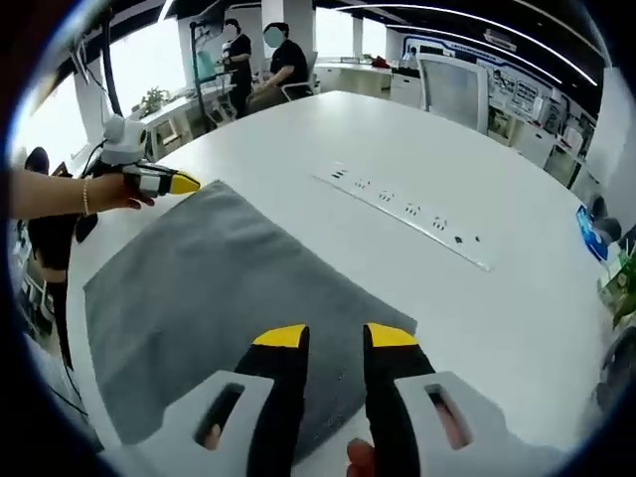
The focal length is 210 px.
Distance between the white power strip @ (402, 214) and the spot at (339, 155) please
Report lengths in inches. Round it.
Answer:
About 7 inches, straight-line.
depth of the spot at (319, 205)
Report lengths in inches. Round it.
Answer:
The camera is 11 inches from the spot at (319, 205).
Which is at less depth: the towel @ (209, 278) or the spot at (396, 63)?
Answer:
Looks like the towel @ (209, 278).
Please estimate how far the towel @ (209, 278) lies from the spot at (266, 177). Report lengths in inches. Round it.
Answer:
They're about 7 inches apart.
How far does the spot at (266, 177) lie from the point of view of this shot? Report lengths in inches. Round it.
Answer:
13 inches, roughly.
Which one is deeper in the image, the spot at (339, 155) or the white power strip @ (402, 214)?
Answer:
It would be the spot at (339, 155).
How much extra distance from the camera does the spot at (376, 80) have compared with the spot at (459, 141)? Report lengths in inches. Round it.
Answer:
92 inches.
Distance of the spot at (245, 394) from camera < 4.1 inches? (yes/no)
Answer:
Yes.
